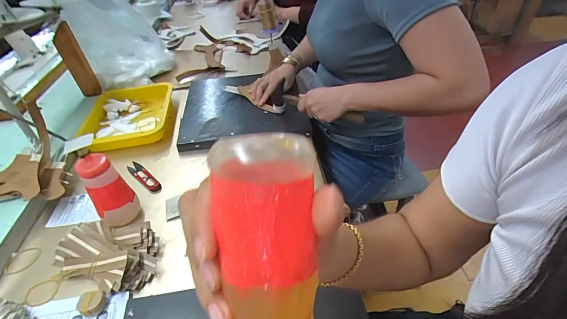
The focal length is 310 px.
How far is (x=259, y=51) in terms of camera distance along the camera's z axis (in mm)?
1079

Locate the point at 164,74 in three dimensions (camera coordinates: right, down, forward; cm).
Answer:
(-37.0, -26.7, 96.3)

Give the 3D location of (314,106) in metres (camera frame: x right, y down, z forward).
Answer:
(0.063, -0.110, 0.633)

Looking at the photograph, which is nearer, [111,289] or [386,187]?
[111,289]

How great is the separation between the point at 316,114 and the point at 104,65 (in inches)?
23.83

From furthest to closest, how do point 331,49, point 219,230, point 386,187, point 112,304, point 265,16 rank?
point 265,16
point 386,187
point 331,49
point 112,304
point 219,230

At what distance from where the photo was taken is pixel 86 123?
2.458ft

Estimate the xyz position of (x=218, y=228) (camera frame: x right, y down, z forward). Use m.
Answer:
(-0.030, 0.032, 0.141)

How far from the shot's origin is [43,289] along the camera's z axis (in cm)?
45.1

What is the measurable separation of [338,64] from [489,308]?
1.705 ft

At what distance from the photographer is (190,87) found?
884 mm

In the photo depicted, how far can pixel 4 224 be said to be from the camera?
1.653 feet

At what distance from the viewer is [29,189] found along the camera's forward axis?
533 mm

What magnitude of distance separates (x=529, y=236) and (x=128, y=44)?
1044 mm

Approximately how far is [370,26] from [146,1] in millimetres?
1216

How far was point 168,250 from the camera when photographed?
49.6 centimetres

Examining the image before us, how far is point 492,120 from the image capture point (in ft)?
0.77

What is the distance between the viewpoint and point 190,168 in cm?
64.1

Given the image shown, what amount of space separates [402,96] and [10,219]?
0.68 m

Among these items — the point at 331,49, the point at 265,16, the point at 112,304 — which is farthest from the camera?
the point at 265,16

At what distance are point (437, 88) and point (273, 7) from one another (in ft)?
2.27

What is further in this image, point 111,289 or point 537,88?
point 111,289

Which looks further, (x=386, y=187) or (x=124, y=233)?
(x=386, y=187)
